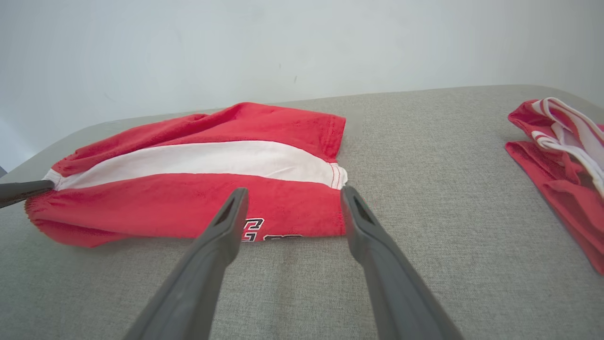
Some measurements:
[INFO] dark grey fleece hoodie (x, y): No dark grey fleece hoodie in view.
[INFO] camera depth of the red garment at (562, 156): 17.9 centimeters.
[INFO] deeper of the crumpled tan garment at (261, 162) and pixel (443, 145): Not found.
